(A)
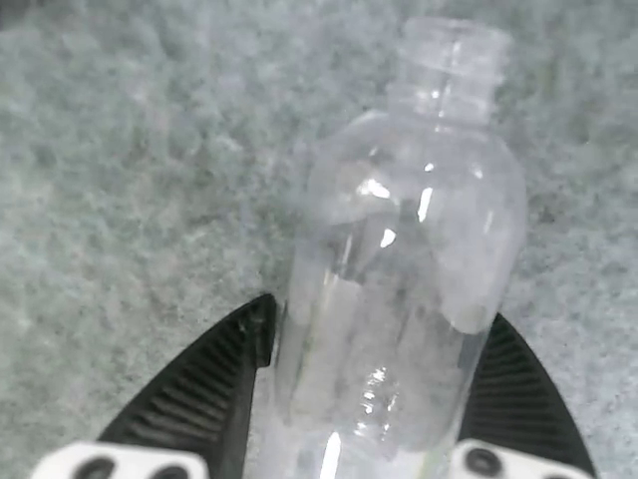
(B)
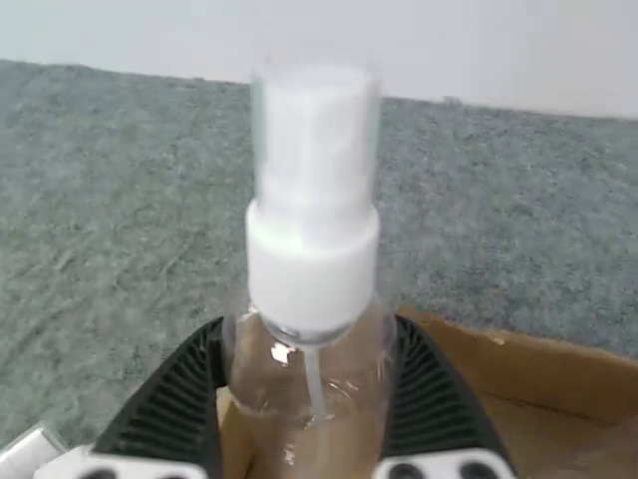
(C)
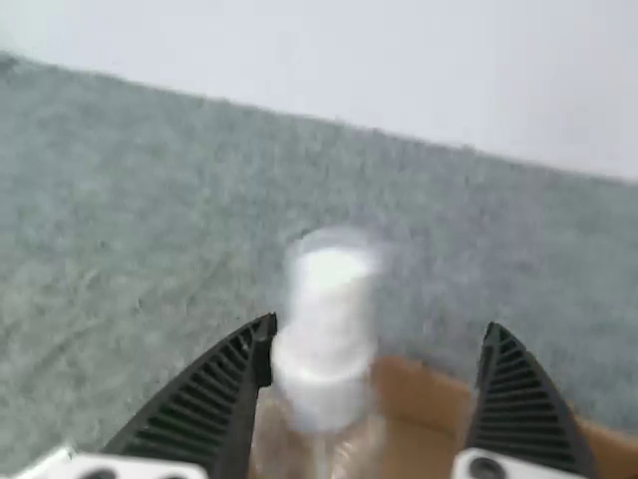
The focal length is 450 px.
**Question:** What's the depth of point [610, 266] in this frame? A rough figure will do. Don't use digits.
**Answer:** thirty centimetres

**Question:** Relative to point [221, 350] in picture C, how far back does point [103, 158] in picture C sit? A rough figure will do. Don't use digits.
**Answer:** twenty-four centimetres

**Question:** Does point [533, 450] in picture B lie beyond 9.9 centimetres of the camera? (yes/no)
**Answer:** yes

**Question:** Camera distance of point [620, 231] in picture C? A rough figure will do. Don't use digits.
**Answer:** thirty-two centimetres

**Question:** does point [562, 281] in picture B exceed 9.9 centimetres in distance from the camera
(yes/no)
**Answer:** yes

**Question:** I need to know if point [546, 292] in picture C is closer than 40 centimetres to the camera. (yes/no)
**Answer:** yes

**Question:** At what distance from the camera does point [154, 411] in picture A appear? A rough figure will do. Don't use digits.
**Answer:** nine centimetres

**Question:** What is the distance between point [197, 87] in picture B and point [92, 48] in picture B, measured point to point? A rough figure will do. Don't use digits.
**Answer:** eight centimetres

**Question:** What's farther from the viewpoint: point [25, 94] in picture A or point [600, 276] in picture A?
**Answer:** point [600, 276] in picture A

